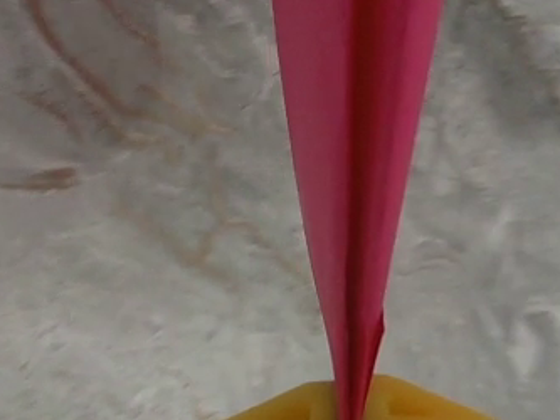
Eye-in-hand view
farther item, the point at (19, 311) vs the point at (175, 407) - The point at (175, 407).
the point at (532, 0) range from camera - 10 inches.
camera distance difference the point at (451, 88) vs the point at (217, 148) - 2 inches.
